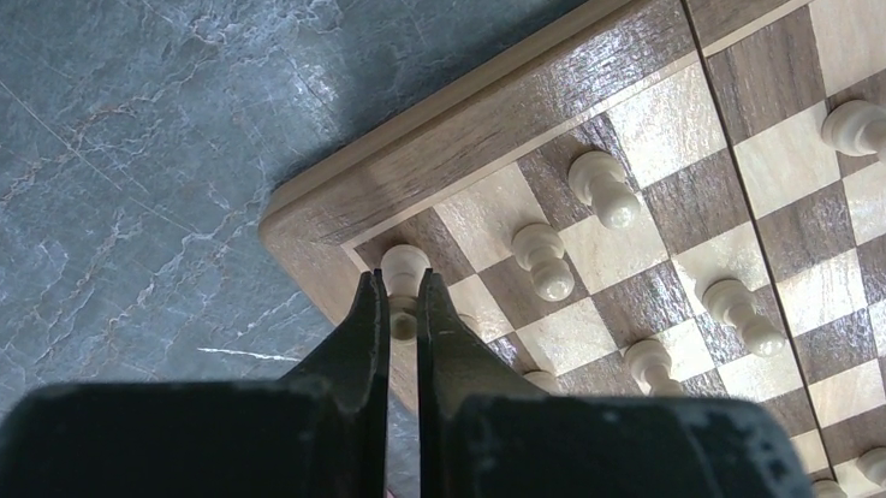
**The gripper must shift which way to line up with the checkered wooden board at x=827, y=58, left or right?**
right

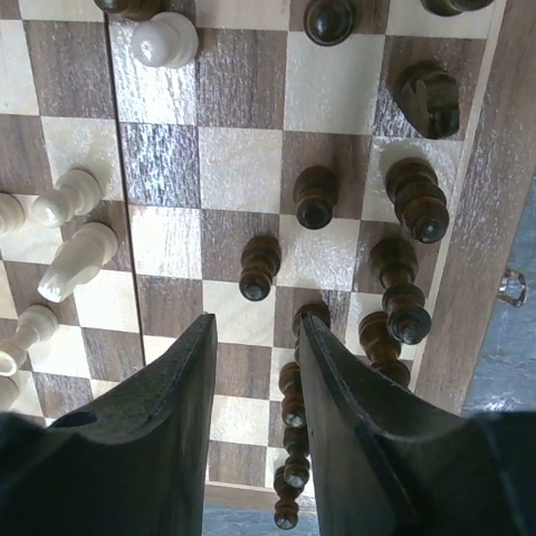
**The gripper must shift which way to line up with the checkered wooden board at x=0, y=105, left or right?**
left

